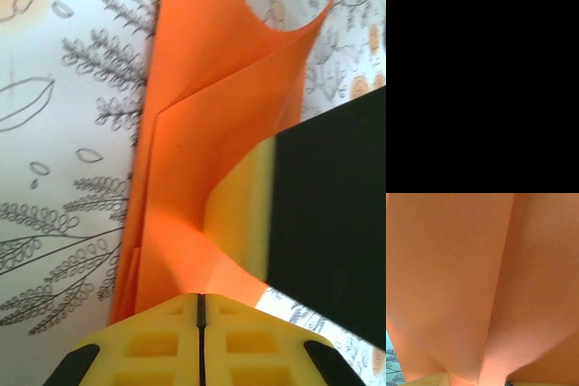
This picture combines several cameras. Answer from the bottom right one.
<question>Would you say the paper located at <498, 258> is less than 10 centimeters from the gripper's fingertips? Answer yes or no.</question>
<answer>Yes.</answer>
